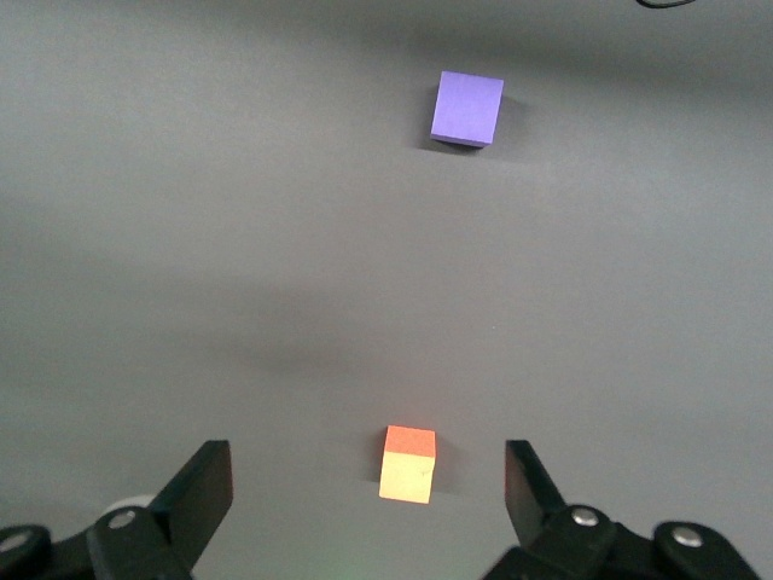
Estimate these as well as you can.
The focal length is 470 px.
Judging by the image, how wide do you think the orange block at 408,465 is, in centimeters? 6.1cm
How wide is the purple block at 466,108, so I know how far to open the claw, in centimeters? 6.2cm
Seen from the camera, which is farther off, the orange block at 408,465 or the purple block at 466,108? the orange block
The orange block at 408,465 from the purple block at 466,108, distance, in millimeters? 399mm
